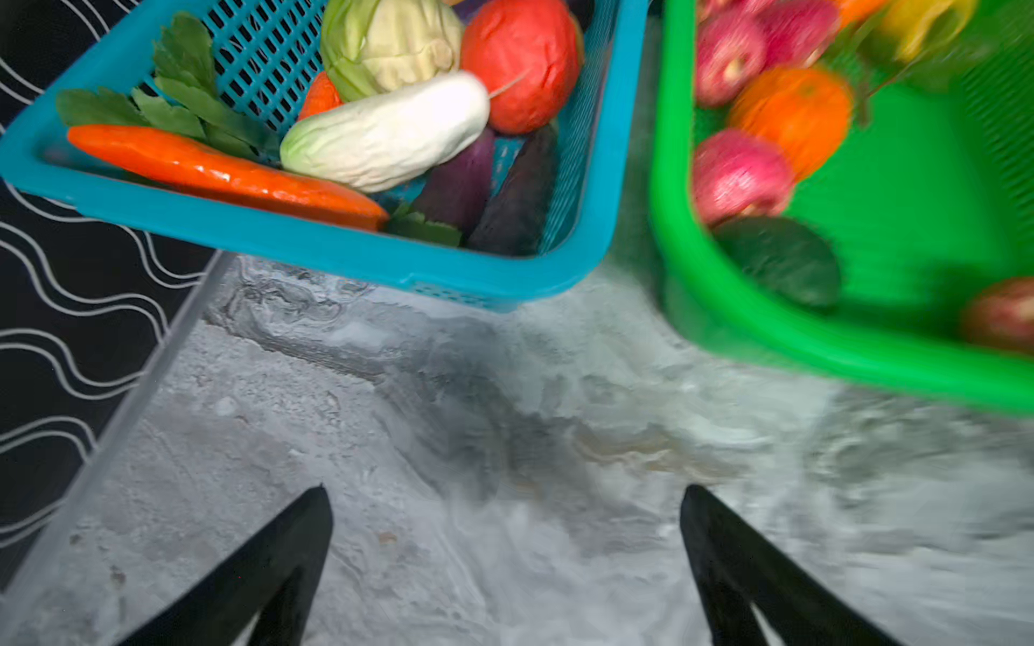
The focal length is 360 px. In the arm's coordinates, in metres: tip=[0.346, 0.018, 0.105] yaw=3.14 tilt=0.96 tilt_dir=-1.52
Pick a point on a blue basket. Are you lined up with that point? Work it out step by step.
Blue basket: at (335, 251)
Where the gripper would land if it went straight down: (518, 510)
Gap right in the picture ≈ -0.058 m
Gap up in the picture ≈ 0.074 m
Picture right, in the arm's axes = (cos(yaw), sin(yaw)) = (cos(3.14), sin(3.14)) = (-1.000, 0.002)
Picture up, in the arm's axes = (-sin(yaw), cos(yaw)) = (-0.002, -1.000)
Move = gap right · picture right + gap up · picture up = -0.058 · (-1.000, 0.002) + 0.074 · (-0.002, -1.000) = (0.058, -0.074) m
Goal = tip + move = (0.346, 0.018) + (0.058, -0.074) = (0.404, -0.056) m
Distance to move = √(0.058² + (-0.074)²) = 0.094 m
Lined up (within 0.02 m)? 0.094 ≥ 0.02, so no
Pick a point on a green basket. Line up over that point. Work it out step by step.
Green basket: at (811, 353)
Where the gripper would land if it went straight down: (518, 510)
Gap right in the picture ≈ 0.097 m
Gap up in the picture ≈ 0.040 m
Picture right, in the arm's axes = (cos(yaw), sin(yaw)) = (cos(3.14), sin(3.14)) = (-1.000, 0.002)
Picture up, in the arm's axes = (-sin(yaw), cos(yaw)) = (-0.002, -1.000)
Move = gap right · picture right + gap up · picture up = 0.097 · (-1.000, 0.002) + 0.040 · (-0.002, -1.000) = (-0.097, -0.040) m
Goal = tip + move = (0.346, 0.018) + (-0.097, -0.040) = (0.249, -0.022) m
Distance to move = √((-0.097)² + (-0.040)²) = 0.105 m
Lined up before the move (within 0.02 m)? 0.105 ≥ 0.02, so no
